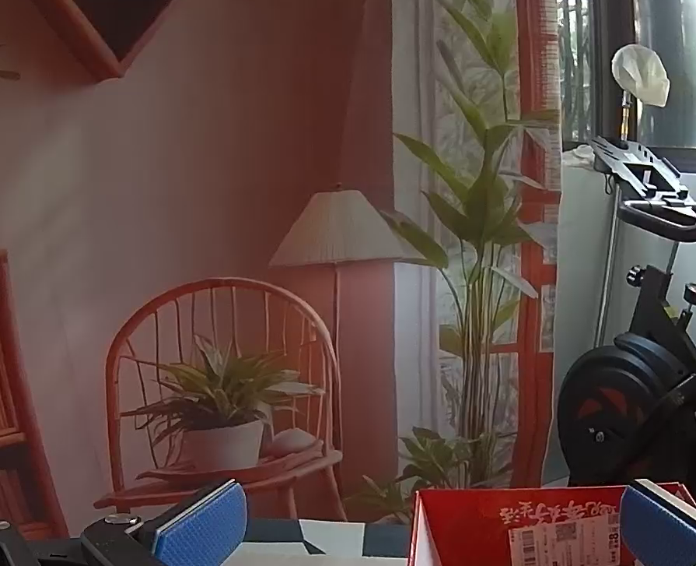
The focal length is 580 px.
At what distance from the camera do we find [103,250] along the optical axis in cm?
85.7

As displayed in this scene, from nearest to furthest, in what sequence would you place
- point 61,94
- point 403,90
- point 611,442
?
point 61,94, point 403,90, point 611,442

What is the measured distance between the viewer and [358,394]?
1.068 metres

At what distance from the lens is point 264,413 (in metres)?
1.001

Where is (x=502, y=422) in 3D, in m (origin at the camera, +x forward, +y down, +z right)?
(1.196, 0.299, 0.331)

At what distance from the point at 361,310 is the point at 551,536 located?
1.817 feet

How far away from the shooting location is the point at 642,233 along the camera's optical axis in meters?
1.568

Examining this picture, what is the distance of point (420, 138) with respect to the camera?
1.032m

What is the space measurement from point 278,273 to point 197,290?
140mm

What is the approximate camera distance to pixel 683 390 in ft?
3.741

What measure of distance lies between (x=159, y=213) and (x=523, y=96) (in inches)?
28.72

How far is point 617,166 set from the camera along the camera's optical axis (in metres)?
1.234

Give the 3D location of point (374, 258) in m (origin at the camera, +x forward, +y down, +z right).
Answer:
(1.037, -0.043, 0.046)

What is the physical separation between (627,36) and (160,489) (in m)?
1.902

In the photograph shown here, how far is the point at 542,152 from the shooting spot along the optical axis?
3.725 ft

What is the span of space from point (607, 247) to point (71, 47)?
1.531 m

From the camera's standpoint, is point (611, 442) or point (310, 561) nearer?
point (310, 561)

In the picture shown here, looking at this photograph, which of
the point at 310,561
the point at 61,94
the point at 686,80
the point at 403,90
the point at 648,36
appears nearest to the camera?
the point at 310,561

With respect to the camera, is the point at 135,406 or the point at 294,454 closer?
the point at 135,406

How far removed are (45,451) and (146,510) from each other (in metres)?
0.213

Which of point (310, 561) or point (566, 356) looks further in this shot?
point (566, 356)

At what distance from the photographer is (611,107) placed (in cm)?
171.2

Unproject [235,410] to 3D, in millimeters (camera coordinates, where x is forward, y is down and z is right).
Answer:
(980, 216, -199)
